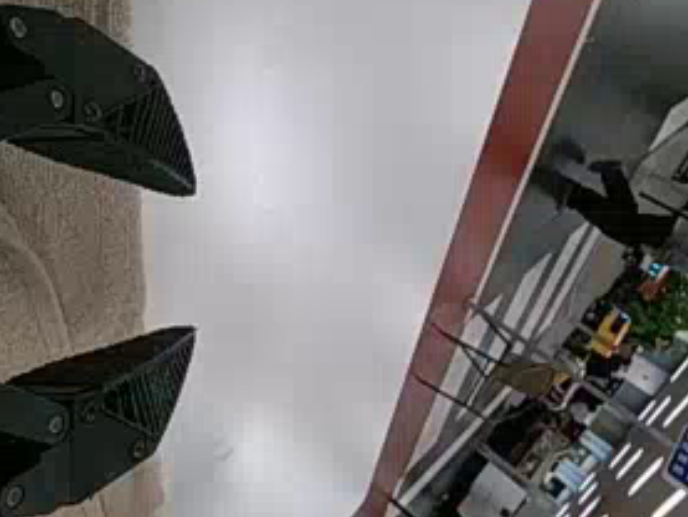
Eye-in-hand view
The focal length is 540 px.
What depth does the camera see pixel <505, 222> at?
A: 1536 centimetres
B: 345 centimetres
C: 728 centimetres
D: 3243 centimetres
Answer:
B
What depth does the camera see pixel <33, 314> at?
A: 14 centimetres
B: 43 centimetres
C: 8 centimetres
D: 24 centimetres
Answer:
D
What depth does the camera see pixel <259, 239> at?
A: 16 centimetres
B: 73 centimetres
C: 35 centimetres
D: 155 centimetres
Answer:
C
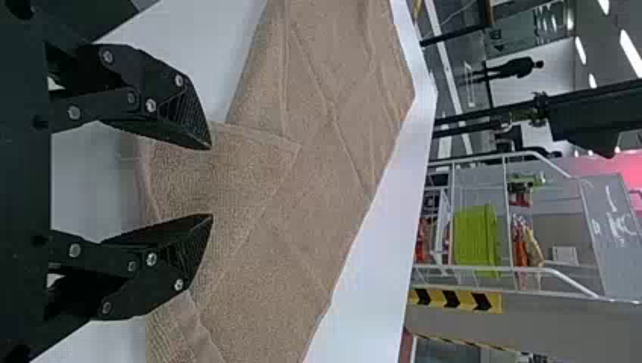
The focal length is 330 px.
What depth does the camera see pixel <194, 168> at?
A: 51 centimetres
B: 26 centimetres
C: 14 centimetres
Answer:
B
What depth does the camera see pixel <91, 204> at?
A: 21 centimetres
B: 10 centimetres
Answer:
A
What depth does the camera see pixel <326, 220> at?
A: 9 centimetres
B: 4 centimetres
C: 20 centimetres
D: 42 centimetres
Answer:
D
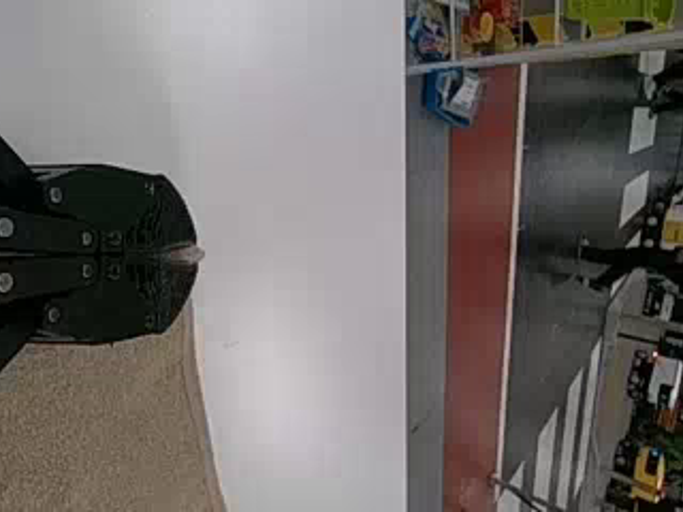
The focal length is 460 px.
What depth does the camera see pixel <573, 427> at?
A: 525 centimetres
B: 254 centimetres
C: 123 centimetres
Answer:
A
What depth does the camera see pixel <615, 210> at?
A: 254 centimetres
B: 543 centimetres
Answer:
B
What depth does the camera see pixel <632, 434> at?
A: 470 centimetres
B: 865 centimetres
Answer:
B
